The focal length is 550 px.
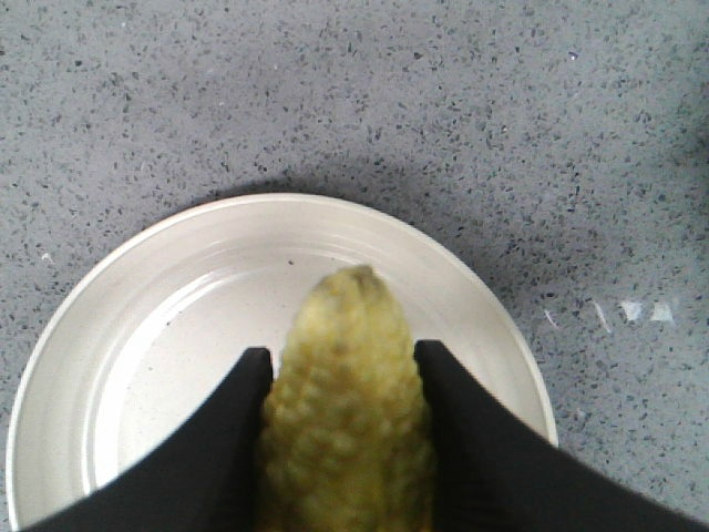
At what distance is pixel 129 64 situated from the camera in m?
0.242

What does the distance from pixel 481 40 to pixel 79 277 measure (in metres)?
0.202

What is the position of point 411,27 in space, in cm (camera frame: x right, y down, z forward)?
(3.0, -9.5, 24.1)

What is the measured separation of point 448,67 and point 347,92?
45 millimetres

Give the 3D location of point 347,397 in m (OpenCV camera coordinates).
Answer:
(0.001, 0.025, 0.089)

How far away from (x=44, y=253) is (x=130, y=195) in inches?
1.73

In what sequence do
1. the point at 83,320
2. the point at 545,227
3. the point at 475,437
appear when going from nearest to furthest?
the point at 475,437
the point at 83,320
the point at 545,227

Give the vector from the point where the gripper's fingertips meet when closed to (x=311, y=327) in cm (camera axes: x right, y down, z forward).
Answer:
(-0.6, -1.5, -2.2)

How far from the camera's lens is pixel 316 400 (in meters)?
0.091

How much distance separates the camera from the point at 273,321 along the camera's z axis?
0.230 m

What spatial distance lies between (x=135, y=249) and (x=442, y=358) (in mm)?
148

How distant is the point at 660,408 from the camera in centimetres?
23.2

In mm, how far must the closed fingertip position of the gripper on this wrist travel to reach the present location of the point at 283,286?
111

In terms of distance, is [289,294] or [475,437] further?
[289,294]

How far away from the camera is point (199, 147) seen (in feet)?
0.784

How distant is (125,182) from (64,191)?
0.026 meters

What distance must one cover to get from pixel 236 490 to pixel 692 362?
0.231 metres

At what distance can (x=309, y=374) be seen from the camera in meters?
0.097

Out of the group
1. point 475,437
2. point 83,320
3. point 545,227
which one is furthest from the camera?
point 545,227

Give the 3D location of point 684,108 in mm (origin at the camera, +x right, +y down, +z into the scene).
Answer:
(146, -58, 237)

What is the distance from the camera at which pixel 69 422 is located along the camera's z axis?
0.220m

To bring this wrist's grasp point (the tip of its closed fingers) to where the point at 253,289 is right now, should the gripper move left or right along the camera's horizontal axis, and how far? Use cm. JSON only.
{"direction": "left", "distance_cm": 3.7}

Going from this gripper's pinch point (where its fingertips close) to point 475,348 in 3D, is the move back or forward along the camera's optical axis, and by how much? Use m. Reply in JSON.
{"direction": "forward", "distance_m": 0.093}

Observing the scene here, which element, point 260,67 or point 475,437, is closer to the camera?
point 475,437

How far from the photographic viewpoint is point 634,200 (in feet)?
0.773

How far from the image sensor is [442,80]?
0.239 meters
